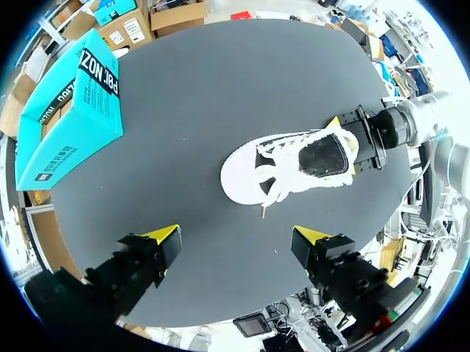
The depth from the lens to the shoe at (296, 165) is 7.2 inches.
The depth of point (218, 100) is 10.3 inches.
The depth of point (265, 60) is 10.7 inches.
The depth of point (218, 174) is 10.2 inches.
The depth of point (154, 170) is 9.8 inches.
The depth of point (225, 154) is 10.3 inches.
